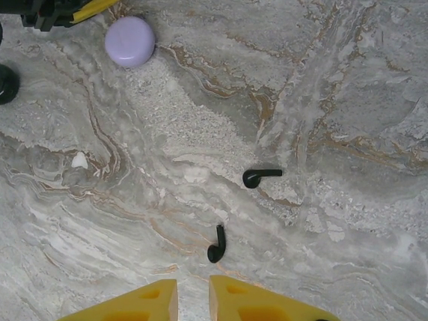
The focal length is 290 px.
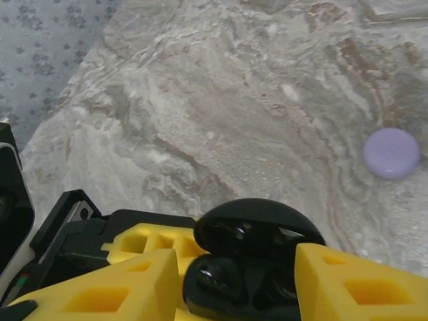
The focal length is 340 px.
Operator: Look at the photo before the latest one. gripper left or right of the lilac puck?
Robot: Right
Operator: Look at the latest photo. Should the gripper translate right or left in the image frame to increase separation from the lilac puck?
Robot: Left
